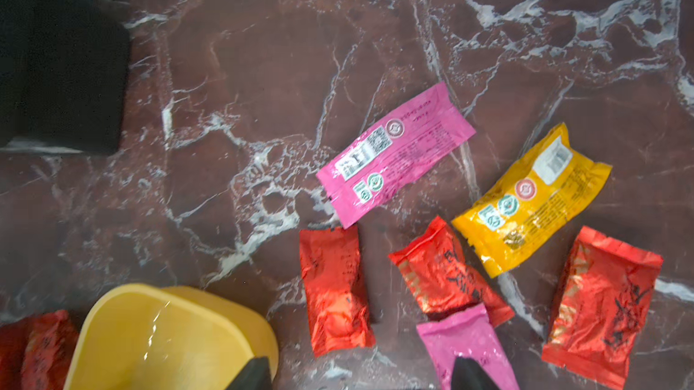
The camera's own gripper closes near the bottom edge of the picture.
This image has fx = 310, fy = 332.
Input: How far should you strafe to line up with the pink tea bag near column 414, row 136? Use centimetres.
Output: Right by 4.5 cm
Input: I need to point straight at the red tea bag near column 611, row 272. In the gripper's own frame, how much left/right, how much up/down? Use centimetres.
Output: Right by 18.5 cm and down by 6.1 cm
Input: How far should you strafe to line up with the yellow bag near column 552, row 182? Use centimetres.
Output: Right by 14.5 cm
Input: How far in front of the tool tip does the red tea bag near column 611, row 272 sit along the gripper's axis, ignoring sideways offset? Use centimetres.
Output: 12.0 cm
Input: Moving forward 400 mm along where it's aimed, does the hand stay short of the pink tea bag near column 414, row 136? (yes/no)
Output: No
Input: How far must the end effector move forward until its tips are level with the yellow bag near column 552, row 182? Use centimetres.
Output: 15.2 cm
